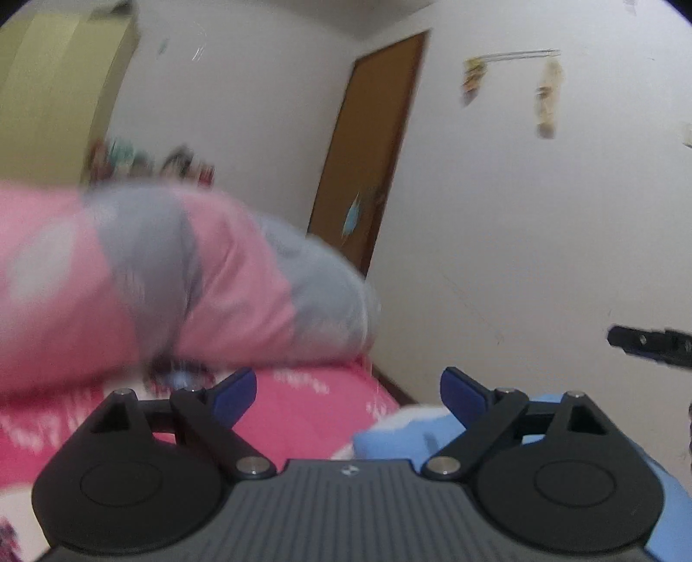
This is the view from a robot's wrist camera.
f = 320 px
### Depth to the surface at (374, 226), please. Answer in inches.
66.8in

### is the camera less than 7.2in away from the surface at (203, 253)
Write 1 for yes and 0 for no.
0

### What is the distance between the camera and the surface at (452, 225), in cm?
127.0cm

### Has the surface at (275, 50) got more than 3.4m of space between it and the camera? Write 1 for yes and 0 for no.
0

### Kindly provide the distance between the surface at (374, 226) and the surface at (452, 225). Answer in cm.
52.3cm

